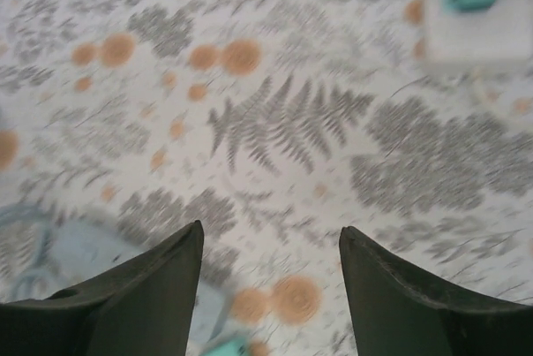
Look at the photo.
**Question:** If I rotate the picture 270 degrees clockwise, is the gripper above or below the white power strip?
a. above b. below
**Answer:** b

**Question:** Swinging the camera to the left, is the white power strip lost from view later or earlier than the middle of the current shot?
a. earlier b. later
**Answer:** a

